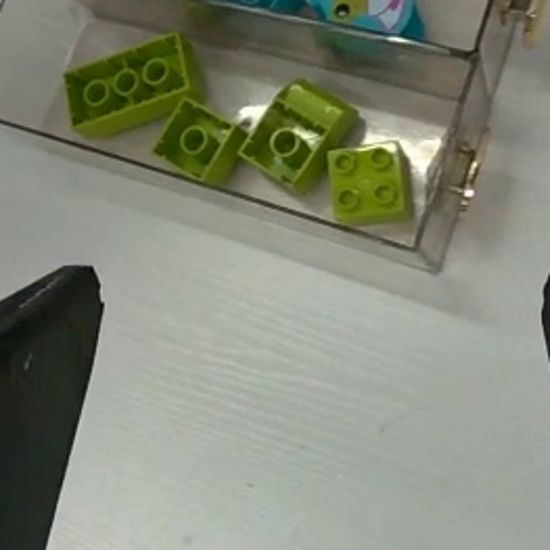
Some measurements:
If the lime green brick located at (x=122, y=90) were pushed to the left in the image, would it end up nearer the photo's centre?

no

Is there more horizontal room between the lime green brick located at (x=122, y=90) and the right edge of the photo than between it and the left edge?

yes

